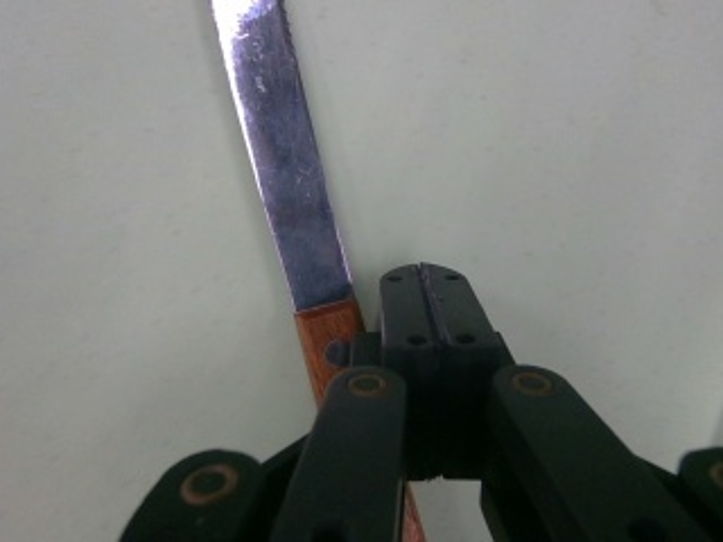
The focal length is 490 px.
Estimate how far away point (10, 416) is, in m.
0.10
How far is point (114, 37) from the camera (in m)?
0.11
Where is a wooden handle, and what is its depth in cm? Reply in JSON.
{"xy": [330, 321], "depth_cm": 9.4}
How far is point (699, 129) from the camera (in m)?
0.13
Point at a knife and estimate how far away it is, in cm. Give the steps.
Pixel: (315, 254)
Endpoints: (262, 202), (323, 187)
Apparent size = √((323 - 262)² + (202 - 187)²) = 63 px
True size ≈ 1.4 cm
Distance from the camera = focal length × true size / apparent size = 490 × 1.4 / 63 = 10.9 cm
